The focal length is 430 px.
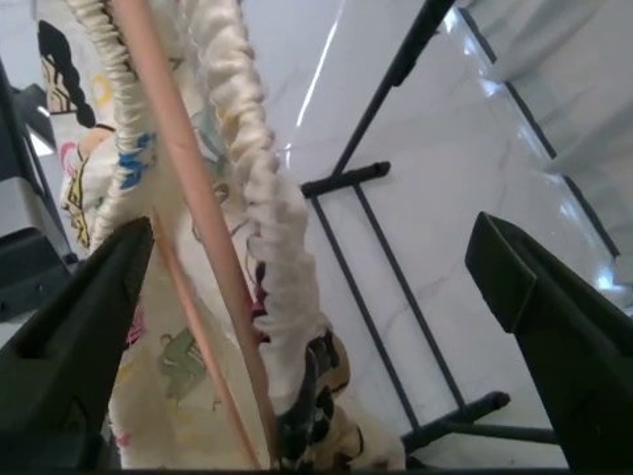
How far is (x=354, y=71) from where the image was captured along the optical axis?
142.4 centimetres

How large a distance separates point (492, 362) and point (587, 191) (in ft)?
2.069

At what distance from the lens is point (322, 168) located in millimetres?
1281

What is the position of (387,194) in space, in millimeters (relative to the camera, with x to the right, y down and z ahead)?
(204, -128, 1300)

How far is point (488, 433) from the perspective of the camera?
2.992 feet

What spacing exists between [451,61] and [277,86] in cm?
62.9

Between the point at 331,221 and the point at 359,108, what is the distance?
1.320ft

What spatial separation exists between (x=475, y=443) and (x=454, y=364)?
195mm

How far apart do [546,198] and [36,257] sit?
144.0 cm

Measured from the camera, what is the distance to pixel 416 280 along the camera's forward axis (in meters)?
1.224

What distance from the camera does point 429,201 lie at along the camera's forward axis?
1.324m

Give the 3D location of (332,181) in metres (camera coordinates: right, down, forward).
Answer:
(0.042, -0.160, 1.226)

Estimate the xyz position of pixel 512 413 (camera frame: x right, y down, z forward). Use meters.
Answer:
(0.503, 0.456, 1.151)

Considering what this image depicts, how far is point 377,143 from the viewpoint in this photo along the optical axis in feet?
4.448

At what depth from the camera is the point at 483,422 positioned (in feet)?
3.678

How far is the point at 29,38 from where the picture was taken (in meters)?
1.179

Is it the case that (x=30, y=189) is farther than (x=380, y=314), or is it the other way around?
(x=380, y=314)

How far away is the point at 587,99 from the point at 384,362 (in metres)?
0.935

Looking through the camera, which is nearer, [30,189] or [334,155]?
[30,189]

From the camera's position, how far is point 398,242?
125.4 cm

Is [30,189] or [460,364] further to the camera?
[460,364]
